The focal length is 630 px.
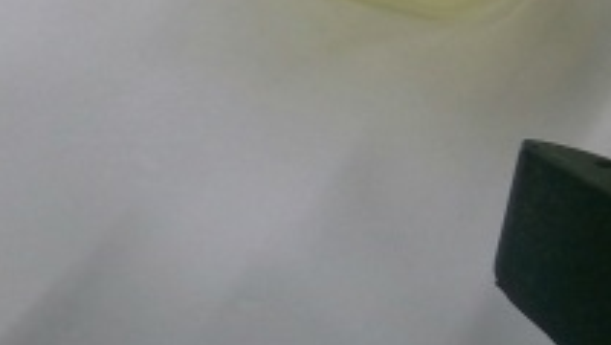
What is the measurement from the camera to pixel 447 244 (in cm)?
14.2

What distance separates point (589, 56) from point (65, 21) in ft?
0.44

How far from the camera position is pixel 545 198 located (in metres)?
0.10

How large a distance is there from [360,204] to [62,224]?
0.07 m

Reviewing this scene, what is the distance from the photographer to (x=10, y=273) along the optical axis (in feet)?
0.39

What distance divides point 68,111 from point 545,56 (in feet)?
0.40

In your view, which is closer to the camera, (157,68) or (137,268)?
(137,268)

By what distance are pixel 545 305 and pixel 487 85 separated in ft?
0.26

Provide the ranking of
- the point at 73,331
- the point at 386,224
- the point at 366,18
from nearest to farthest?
1. the point at 73,331
2. the point at 386,224
3. the point at 366,18

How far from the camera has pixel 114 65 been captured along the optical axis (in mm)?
149

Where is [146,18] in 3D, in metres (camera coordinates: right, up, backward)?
(-0.041, 0.040, -0.158)

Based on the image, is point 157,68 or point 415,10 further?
point 415,10

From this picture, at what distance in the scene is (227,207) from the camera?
137 millimetres

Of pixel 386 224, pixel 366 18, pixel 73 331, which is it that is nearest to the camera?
pixel 73 331

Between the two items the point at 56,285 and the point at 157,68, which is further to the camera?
the point at 157,68

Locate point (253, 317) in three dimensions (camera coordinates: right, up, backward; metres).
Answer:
(-0.011, -0.029, -0.126)

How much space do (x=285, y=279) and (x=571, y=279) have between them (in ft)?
0.18

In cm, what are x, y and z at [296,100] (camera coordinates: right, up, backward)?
(-0.3, 1.7, -15.4)

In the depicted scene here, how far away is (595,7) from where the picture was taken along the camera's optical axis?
0.607 feet

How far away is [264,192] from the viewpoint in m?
0.14

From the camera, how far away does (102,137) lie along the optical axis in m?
0.14

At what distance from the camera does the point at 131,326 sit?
120 millimetres

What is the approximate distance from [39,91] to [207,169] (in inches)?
1.78
